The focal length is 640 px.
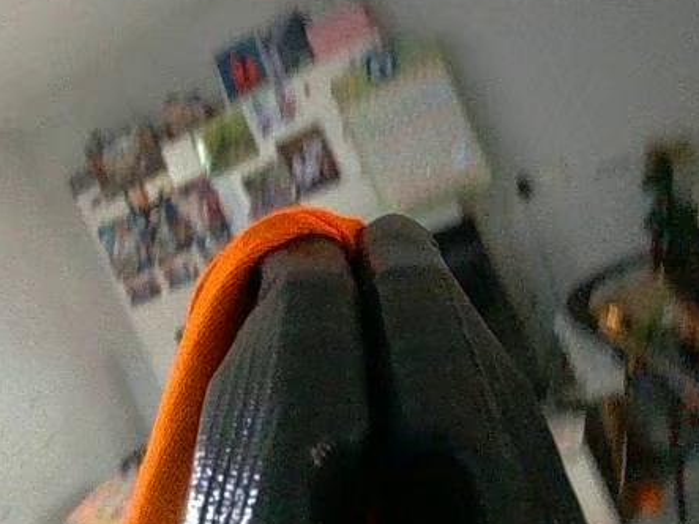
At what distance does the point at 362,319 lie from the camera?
70 mm

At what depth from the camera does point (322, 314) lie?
6.8 cm

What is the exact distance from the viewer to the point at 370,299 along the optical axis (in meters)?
0.073

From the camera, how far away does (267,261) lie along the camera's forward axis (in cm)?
8.3

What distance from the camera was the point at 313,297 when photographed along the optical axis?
70mm

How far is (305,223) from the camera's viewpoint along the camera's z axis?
3.68 inches
